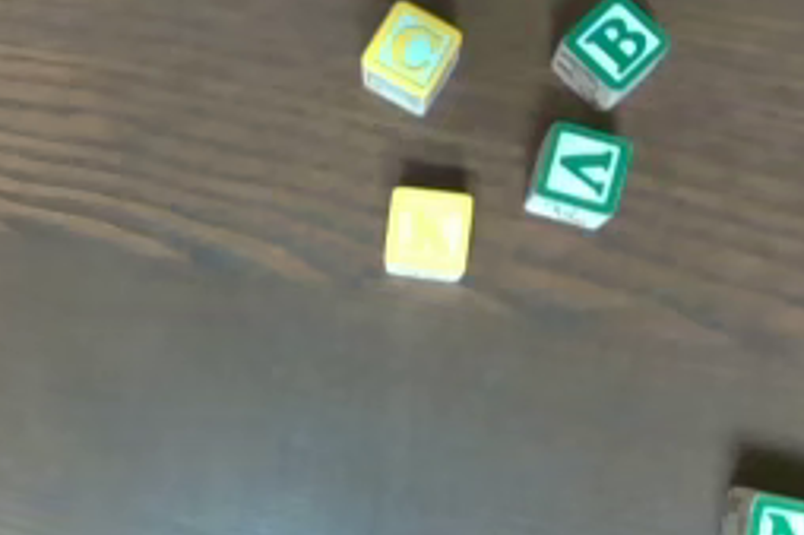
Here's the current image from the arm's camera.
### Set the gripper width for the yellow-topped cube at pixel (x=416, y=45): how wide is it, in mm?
I'd say 32 mm.

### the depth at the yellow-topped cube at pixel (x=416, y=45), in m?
Somewhere near 0.398 m.

